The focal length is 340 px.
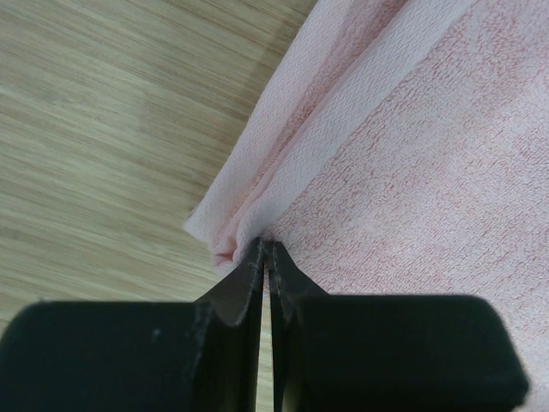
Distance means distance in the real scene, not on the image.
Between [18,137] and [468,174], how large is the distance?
188 mm

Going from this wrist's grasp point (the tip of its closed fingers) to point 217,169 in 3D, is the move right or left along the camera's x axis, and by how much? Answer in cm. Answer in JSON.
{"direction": "left", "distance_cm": 2.2}

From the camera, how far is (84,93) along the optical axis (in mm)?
131

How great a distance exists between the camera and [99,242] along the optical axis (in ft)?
0.516

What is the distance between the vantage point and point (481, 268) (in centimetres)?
15.9

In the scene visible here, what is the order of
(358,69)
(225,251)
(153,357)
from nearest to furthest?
1. (153,357)
2. (358,69)
3. (225,251)

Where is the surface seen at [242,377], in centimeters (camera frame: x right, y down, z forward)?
(-0.6, 3.1, 6.1)

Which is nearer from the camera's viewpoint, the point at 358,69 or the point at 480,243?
the point at 358,69

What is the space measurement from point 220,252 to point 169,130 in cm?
5.6

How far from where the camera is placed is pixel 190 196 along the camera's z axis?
0.150m

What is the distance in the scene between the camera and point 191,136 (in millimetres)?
140

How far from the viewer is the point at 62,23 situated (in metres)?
0.121

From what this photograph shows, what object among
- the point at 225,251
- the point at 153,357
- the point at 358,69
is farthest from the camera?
the point at 225,251

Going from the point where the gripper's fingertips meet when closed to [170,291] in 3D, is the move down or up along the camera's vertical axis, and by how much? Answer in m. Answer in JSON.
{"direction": "down", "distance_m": 0.024}

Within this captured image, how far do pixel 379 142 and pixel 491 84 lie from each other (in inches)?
1.90

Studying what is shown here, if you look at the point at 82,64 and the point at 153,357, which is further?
the point at 82,64

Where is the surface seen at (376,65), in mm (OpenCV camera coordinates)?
(36, -51, 120)

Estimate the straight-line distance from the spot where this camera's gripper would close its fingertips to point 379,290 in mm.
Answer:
60

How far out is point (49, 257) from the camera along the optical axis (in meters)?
0.158

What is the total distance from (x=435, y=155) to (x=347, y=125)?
0.042 m

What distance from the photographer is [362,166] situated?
13.4 cm

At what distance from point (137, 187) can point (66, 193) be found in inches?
1.24

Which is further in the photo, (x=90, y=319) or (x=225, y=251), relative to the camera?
(x=225, y=251)

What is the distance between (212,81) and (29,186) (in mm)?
92

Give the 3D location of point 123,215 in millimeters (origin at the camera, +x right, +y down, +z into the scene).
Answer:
(-69, 4, 152)

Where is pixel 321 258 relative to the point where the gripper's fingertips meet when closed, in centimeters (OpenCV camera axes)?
(2.4, 0.5, 0.4)

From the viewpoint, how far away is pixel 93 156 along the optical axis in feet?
0.462
